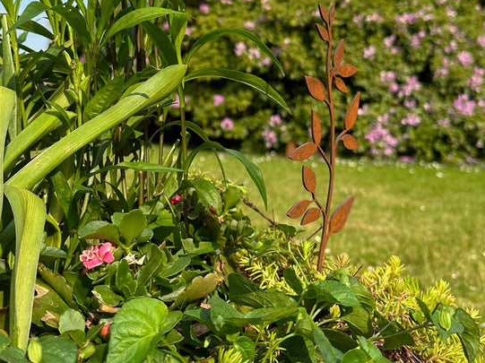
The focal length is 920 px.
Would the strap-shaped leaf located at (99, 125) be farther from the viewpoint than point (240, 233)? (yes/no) No.
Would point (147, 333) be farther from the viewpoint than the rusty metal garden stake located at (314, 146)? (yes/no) No.
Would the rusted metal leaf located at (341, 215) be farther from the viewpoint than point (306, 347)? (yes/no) Yes.
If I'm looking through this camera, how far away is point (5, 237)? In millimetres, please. The depth is 716 mm.
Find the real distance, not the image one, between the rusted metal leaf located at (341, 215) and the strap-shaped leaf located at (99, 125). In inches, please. approx 9.0 in
